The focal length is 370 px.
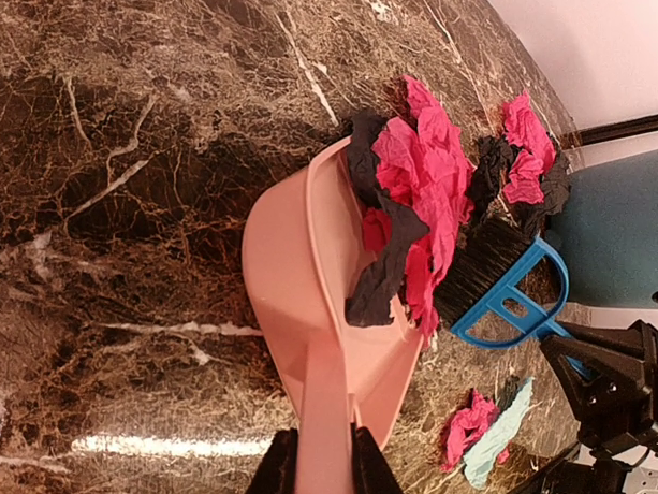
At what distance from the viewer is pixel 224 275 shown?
0.17m

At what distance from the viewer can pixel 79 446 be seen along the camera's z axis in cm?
11.8

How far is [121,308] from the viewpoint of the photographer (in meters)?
0.14

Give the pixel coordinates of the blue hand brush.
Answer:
[506,301]

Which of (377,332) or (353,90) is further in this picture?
(353,90)

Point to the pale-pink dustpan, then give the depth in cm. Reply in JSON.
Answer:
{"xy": [303, 280], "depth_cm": 12.1}

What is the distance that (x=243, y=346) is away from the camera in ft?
0.57

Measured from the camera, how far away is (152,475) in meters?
0.14

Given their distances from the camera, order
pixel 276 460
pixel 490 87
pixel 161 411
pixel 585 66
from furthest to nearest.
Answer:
pixel 585 66, pixel 490 87, pixel 161 411, pixel 276 460

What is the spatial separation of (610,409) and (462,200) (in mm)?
193

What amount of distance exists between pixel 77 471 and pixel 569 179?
22.99 inches

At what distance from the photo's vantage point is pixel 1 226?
0.11 meters

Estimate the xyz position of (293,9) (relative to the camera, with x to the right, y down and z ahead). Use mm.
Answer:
(-22, -161, 213)

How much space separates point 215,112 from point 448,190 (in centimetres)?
15.5

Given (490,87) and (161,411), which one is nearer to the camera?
(161,411)

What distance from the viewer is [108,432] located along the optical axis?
0.13m

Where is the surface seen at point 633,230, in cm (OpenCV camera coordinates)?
(36.3, -2.0, 33.4)

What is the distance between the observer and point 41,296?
0.12 m

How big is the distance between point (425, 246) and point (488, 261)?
50 millimetres
